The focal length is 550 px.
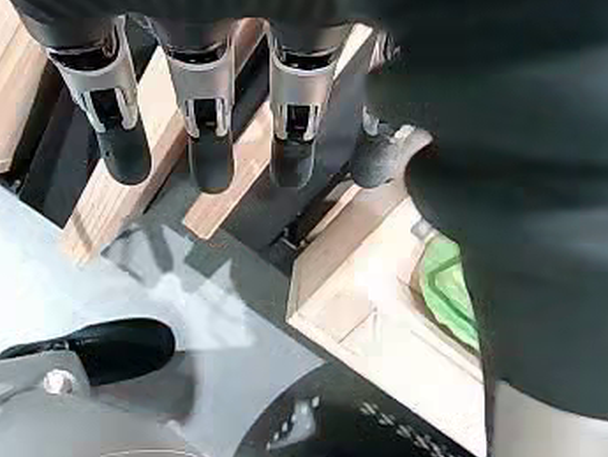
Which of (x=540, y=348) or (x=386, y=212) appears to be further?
(x=386, y=212)

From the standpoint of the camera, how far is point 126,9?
85mm

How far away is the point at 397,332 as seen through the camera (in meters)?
0.293

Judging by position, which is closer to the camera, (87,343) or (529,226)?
(529,226)

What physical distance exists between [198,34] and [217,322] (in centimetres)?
60.4

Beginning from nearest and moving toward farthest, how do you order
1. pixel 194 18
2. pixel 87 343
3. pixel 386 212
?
pixel 194 18 < pixel 386 212 < pixel 87 343

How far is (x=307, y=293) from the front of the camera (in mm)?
255

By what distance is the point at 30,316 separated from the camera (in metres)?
0.629

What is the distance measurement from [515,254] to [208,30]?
0.093 meters

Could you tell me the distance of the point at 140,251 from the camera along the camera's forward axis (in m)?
0.685

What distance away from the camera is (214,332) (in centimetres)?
69.8

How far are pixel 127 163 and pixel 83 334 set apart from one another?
50.8 cm

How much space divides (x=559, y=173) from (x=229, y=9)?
0.050 meters

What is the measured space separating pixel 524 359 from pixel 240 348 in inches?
26.16

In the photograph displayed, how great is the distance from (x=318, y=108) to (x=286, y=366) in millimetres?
602

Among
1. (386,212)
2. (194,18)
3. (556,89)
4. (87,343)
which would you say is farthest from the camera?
(87,343)

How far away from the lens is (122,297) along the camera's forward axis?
0.668 m

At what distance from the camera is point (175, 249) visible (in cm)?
69.3

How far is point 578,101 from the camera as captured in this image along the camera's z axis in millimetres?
50

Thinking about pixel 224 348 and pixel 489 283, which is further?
pixel 224 348

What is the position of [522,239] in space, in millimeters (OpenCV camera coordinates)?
(22, 1, 59)

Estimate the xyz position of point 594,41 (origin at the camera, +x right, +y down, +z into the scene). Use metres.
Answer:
(0.023, -0.014, 0.049)

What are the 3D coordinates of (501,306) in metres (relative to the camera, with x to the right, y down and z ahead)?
(0.023, 0.009, 0.066)
